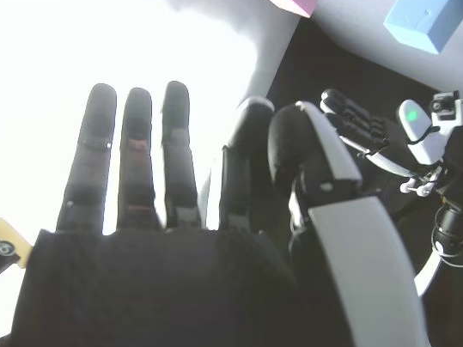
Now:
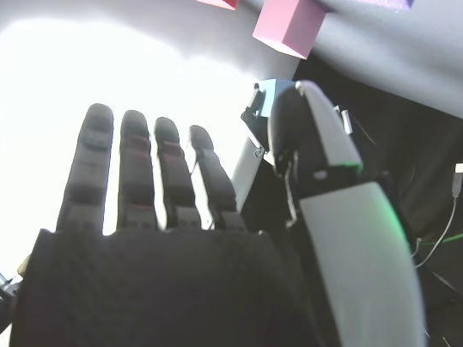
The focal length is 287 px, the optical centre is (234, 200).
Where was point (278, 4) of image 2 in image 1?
out of view
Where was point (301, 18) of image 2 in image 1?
out of view
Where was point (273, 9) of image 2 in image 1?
out of view
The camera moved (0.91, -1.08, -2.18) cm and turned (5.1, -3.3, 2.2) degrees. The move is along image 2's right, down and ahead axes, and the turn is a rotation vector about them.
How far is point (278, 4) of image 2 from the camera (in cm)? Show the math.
In image 1: out of view, so can't triangulate
Estimated depth ~ 37.8 cm
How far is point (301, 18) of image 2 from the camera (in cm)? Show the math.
In image 1: out of view, so can't triangulate
Estimated depth ~ 37.4 cm
